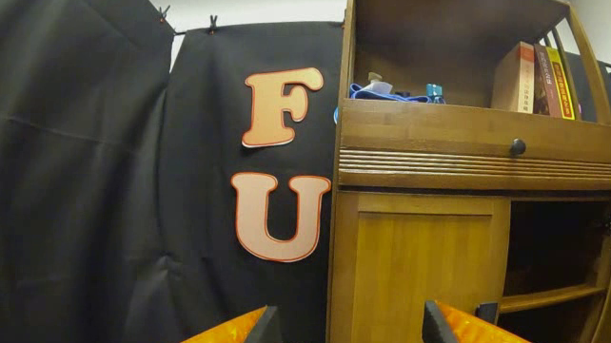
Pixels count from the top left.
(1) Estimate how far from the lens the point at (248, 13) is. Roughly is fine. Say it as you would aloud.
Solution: One thousand two hundred fourteen millimetres
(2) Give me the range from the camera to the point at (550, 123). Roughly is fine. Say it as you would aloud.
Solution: Four hundred ten millimetres
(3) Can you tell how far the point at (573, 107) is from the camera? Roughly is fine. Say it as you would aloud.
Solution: Five hundred eleven millimetres
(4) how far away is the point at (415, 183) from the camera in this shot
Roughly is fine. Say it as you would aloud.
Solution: Four hundred forty millimetres
